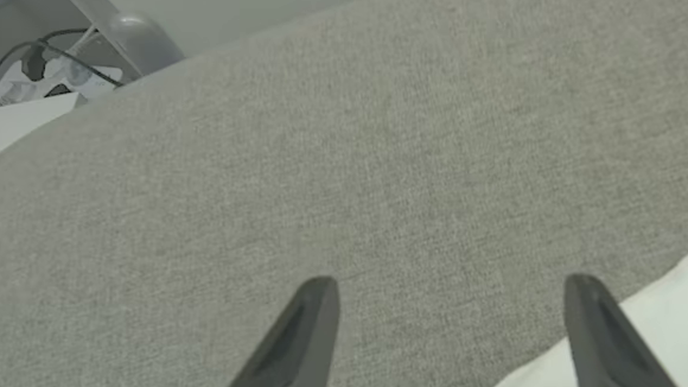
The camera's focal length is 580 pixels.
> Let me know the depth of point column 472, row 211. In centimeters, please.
approx. 18.1 cm
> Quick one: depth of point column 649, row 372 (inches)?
approx. 2.9 in
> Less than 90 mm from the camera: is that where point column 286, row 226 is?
no
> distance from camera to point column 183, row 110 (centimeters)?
approx. 27.4 cm
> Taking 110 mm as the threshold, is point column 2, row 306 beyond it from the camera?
yes
